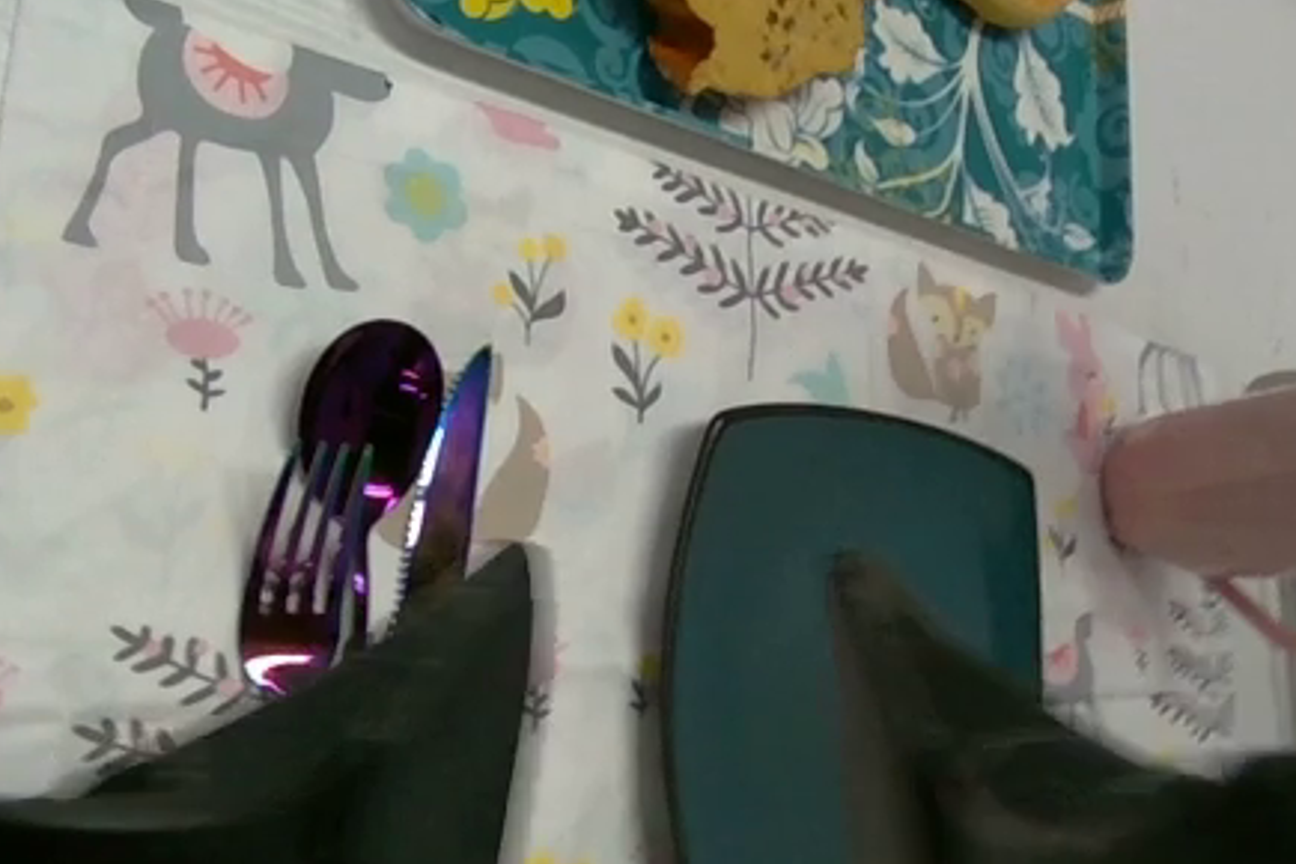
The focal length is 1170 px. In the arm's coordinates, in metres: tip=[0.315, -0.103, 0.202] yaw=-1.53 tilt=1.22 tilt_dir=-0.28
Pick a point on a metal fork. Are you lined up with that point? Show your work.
Metal fork: pixel (299, 591)
Going straight down, the gripper lands at: (207, 629)
Error right in the image ≈ 0.019 m
Error up in the image ≈ 0.010 m
Image right, in the arm's axes = (cos(yaw), sin(yaw)) = (cos(-1.53), sin(-1.53)) = (0.041, -0.999)
Image up, in the arm's axes = (-sin(yaw), cos(yaw)) = (0.999, 0.041)
Move = error right · image right + error up · image up = 0.019 · (0.041, -0.999) + 0.010 · (0.999, 0.041) = (0.011, -0.019) m
Target = tip + move = (0.315, -0.103) + (0.011, -0.019) = (0.326, -0.122) m
Length of the move = √(0.011² + (-0.019)²) = 0.022 m
Lined up (within 0.02 m)? 0.022 ≥ 0.02, so no
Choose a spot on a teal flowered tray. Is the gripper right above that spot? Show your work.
Teal flowered tray: pixel (993, 132)
Going straight down, the gripper lands at: (207, 629)
Error right in the image ≈ 0.307 m
Error up in the image ≈ 0.227 m
Image right, in the arm's axes = (cos(yaw), sin(yaw)) = (cos(-1.53), sin(-1.53)) = (0.041, -0.999)
Image up, in the arm's axes = (-sin(yaw), cos(yaw)) = (0.999, 0.041)
Move = error right · image right + error up · image up = 0.307 · (0.041, -0.999) + 0.227 · (0.999, 0.041) = (0.239, -0.297) m
Target = tip + move = (0.315, -0.103) + (0.239, -0.297) = (0.554, -0.400) m
Length of the move = √(0.239² + (-0.297)²) = 0.381 m
Lined up (within 0.02 m)? 0.381 ≥ 0.02, so no
